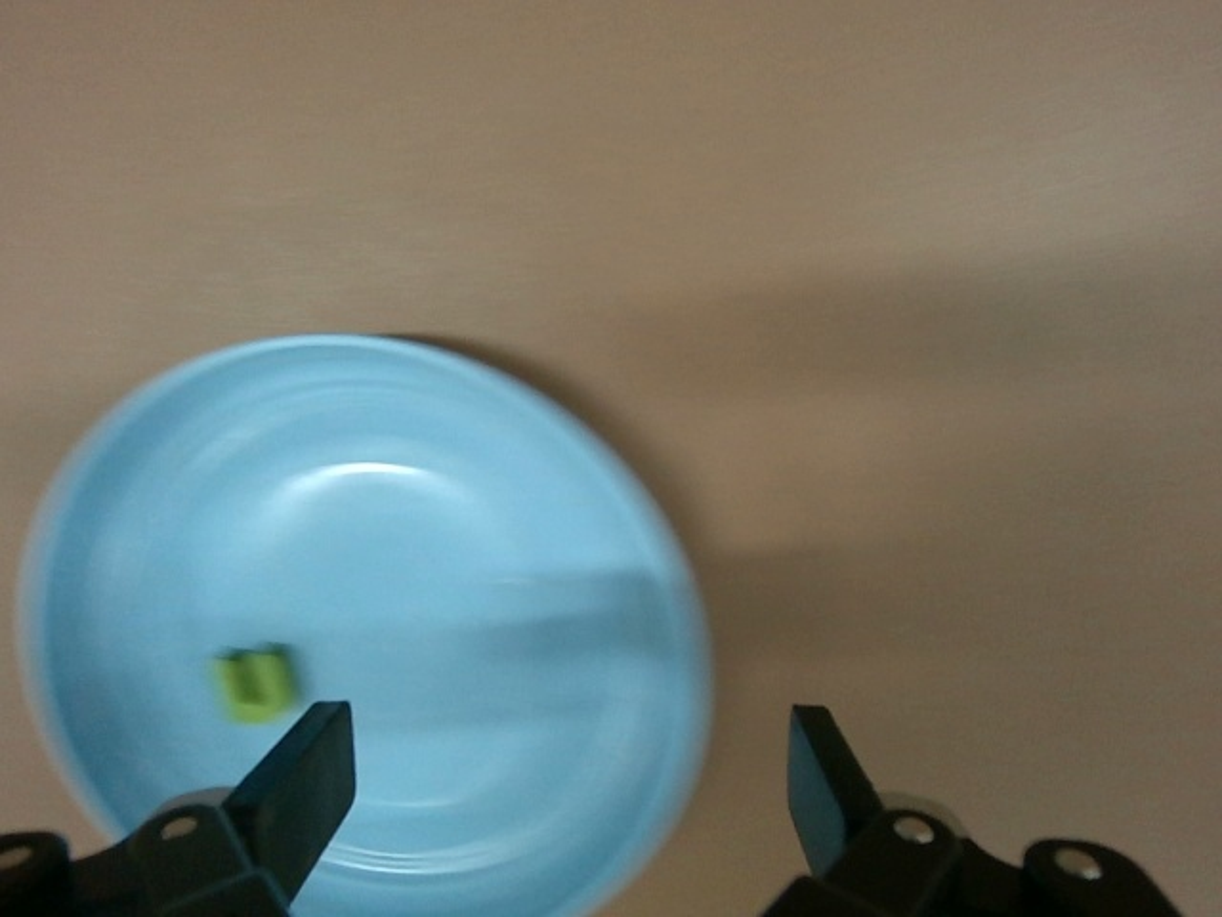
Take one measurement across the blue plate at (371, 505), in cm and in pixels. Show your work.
Real size ≈ 19.7 cm
Opposite edges: (25, 626), (701, 626)
Apparent size = 701 − 25 = 676 px
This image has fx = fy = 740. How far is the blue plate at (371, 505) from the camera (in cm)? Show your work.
Distance = focal length × real size ÷ apparent size = 740 × 19.7 ÷ 676 = 21.6 cm
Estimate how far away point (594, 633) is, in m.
0.229
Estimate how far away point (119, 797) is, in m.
0.232
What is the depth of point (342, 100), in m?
0.207
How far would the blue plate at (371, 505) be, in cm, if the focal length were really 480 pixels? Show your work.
Distance = focal length × real size ÷ apparent size = 480 × 19.7 ÷ 676 = 14.0 cm
